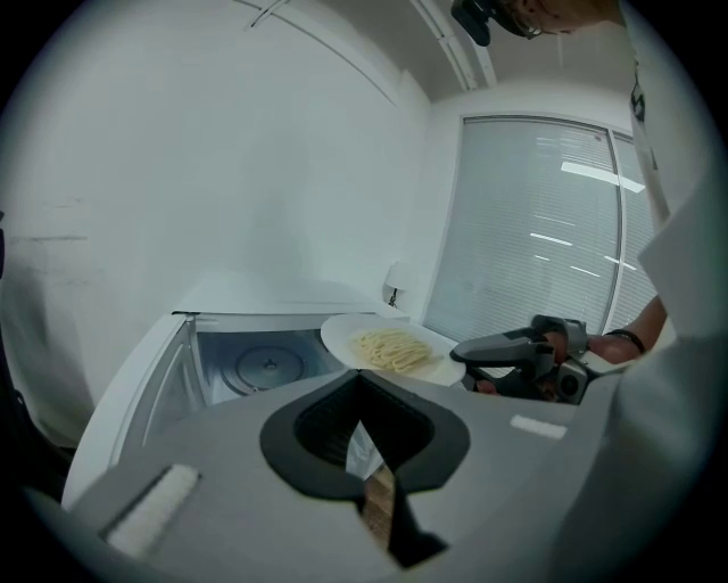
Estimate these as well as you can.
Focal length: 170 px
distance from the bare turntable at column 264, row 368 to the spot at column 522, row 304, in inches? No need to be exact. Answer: 47 inches
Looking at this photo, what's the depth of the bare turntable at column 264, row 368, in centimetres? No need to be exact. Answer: 38 centimetres
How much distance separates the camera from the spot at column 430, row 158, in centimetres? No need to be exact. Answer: 107 centimetres
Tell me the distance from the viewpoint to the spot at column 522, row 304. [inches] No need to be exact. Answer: 29 inches
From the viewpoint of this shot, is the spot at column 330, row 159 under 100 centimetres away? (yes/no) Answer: yes
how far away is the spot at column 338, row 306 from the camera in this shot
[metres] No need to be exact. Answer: 0.35 metres
